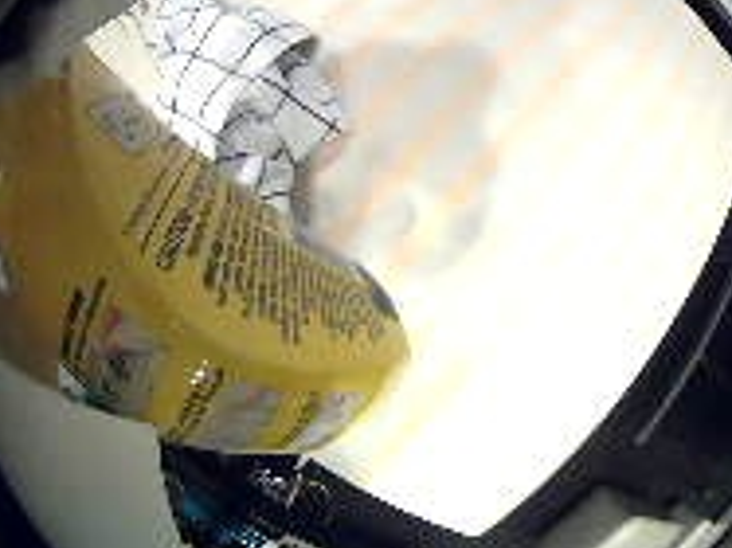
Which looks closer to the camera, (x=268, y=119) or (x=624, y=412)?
(x=268, y=119)

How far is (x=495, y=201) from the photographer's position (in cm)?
28.3

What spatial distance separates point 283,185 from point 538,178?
0.267 meters

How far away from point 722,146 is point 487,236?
1.445ft

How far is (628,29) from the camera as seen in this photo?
0.213 metres

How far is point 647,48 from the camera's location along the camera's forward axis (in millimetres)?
210

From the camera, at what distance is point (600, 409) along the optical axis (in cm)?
29.0

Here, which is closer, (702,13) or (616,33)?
(616,33)

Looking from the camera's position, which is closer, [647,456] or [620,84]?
[620,84]

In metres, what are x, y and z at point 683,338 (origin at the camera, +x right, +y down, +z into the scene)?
(1.306, 0.372, 0.796)

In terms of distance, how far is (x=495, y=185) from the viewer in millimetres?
281

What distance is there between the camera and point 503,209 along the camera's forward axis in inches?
11.12

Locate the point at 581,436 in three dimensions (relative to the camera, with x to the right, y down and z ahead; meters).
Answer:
(0.255, 0.230, 0.299)

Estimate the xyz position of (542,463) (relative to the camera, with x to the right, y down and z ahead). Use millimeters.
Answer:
(202, 262, 312)

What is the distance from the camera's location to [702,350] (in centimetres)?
66.9

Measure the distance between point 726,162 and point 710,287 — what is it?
3.705 ft

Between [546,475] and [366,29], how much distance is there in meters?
0.615

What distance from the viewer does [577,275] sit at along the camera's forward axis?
0.905ft

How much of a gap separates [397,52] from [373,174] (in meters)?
0.148

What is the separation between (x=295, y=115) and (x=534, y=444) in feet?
1.499

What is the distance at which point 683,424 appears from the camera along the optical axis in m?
0.825
